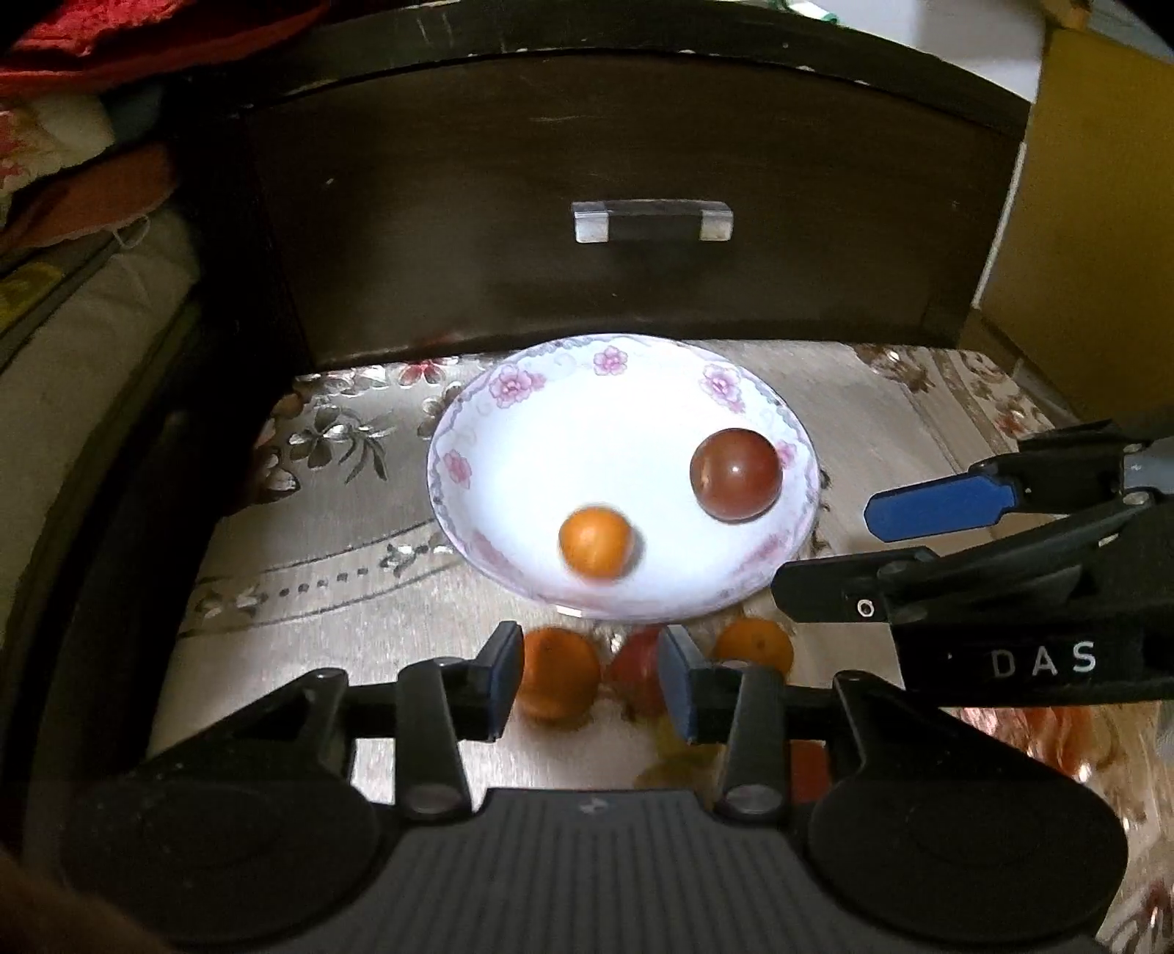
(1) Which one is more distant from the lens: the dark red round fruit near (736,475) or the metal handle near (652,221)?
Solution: The metal handle.
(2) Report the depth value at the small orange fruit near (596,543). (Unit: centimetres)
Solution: 22.4 cm.
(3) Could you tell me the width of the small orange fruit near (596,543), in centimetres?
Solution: 3.0 cm.
